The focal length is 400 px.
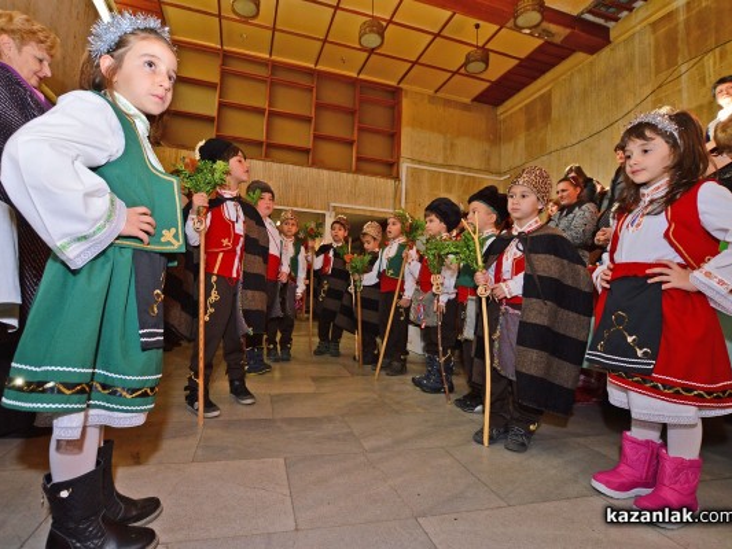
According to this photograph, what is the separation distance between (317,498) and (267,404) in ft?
4.72

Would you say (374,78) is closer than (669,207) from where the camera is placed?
No

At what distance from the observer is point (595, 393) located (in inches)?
141

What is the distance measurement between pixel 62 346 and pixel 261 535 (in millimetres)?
919

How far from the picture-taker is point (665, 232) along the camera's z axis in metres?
1.71

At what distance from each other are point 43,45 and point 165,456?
7.01 ft

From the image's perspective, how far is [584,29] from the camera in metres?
8.29

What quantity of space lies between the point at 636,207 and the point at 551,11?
8.28 metres

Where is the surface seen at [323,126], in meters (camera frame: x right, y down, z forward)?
(-1.17, -4.03, 10.84)

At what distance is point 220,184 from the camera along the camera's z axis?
2.47 m

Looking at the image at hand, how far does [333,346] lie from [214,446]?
328cm

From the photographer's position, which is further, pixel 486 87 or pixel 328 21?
pixel 486 87

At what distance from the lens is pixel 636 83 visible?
7897 millimetres

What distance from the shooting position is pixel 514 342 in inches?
96.9

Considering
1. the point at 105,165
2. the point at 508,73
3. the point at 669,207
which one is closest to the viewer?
the point at 105,165

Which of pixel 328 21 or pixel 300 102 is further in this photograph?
pixel 300 102

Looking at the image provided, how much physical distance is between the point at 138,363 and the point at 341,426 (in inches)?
66.6

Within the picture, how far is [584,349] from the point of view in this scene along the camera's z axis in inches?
91.8

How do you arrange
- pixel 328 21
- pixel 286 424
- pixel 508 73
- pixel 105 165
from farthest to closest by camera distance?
pixel 508 73 > pixel 328 21 > pixel 286 424 > pixel 105 165

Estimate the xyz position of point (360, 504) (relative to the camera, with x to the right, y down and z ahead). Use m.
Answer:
(-0.02, 0.95, 1.64)

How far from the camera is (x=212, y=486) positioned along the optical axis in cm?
171

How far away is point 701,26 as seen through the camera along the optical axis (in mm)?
6821

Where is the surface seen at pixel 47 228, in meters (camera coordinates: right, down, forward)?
(-0.82, -0.12, 1.00)
